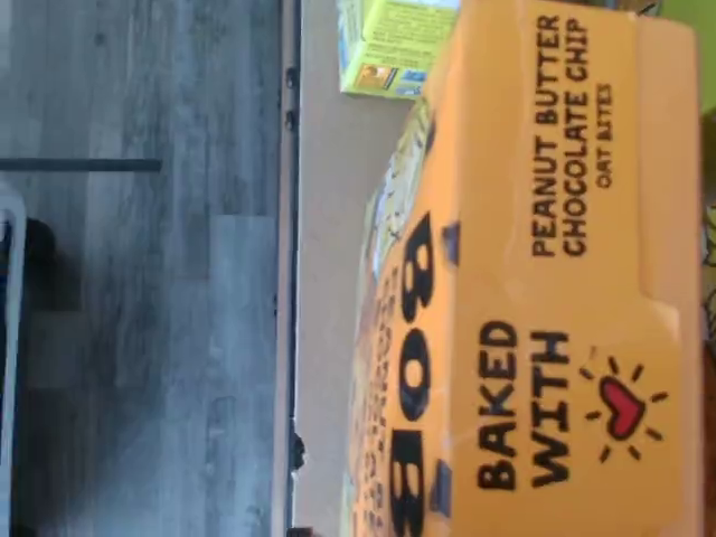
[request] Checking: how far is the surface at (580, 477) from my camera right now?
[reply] Roughly 117 millimeters.
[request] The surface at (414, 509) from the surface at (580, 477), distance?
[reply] It comes to 33 millimeters.
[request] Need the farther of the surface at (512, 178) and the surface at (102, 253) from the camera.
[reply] The surface at (102, 253).
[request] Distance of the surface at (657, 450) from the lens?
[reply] I'd say 119 millimeters.
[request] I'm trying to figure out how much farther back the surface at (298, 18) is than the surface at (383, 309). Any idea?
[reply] It's 119 millimeters deeper.
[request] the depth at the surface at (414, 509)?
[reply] 131 millimeters.
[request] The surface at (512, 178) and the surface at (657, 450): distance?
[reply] Around 54 millimeters.
